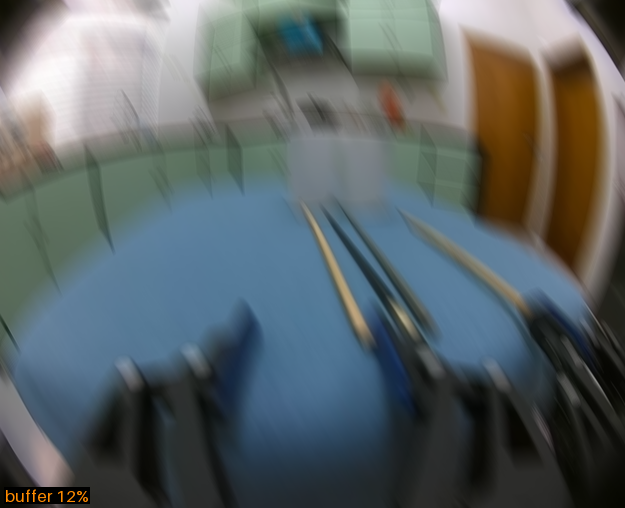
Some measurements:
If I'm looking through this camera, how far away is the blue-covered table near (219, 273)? About 7 inches
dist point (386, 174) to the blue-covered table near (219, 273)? About 11 inches
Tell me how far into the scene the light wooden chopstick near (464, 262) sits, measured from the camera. About 7 inches
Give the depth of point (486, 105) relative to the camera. About 60 inches
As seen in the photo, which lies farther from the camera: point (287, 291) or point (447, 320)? Point (287, 291)
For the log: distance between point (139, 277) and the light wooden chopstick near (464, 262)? About 12 inches
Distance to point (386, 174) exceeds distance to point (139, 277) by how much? About 6 inches
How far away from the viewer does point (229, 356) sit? About 3 inches
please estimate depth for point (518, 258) About 8 inches
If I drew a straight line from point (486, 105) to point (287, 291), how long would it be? About 104 inches
